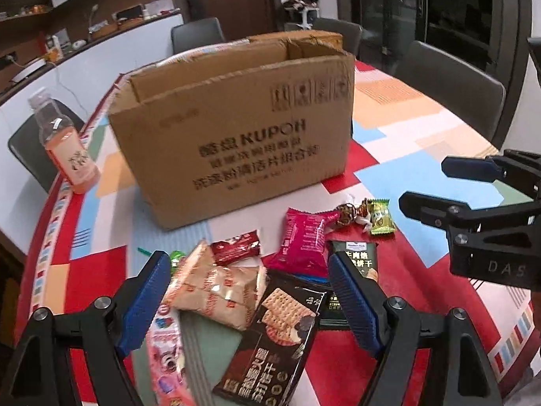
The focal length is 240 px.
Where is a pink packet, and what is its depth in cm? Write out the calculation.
Pixel: (301, 253)
Edge pixels: (296, 273), (308, 212)
Span in the image = √((308 − 296)² + (273 − 212)²) = 62 px
True span ≈ 5.8 cm
Distance = focal length × true span ÷ span in the image = 240 × 5.8 ÷ 62 = 22.5 cm
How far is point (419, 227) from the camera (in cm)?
21.9
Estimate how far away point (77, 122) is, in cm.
79.7
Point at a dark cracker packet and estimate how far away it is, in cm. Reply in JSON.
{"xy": [264, 371], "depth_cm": 14.3}
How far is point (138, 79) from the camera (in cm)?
26.6
